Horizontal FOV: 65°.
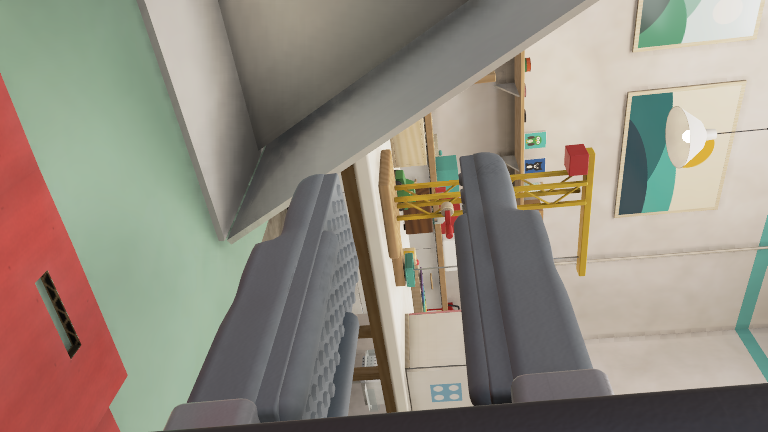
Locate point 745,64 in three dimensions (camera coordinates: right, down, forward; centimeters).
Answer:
(217.3, -91.1, 362.4)

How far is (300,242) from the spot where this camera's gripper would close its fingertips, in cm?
4.0

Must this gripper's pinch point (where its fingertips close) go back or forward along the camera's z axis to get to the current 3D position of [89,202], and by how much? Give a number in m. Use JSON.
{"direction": "forward", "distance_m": 0.029}

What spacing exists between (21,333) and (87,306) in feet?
0.090

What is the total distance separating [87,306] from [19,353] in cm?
2.9

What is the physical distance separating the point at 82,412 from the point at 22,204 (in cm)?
5.9

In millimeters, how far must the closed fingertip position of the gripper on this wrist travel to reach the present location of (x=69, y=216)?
97

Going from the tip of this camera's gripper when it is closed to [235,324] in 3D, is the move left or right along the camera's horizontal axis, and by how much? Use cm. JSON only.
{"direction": "left", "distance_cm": 3.1}

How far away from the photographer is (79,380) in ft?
0.541

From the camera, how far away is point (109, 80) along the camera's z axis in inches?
7.86

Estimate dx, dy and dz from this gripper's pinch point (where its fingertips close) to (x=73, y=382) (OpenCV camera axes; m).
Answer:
(-0.089, 0.046, 0.009)

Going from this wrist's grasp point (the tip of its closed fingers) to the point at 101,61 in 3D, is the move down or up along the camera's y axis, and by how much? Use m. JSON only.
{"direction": "up", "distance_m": 0.049}

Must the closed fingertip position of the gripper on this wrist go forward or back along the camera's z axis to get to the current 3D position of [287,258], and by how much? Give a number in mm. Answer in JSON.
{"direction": "back", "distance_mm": 38}

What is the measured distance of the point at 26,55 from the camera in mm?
159

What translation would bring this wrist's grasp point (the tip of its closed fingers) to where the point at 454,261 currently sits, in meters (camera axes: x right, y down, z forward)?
(0.463, 0.303, 3.854)

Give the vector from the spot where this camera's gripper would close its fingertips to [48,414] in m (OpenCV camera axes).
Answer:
(-0.090, 0.051, -0.002)

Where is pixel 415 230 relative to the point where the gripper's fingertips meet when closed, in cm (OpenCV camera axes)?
(9.7, 4.8, 182.0)

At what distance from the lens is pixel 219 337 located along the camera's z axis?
99 mm

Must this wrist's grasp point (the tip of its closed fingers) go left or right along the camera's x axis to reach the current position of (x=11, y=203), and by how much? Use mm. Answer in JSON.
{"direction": "left", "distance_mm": 95}

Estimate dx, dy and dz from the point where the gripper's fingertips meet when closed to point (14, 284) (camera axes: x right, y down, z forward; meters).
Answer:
(-0.094, 0.017, -0.010)
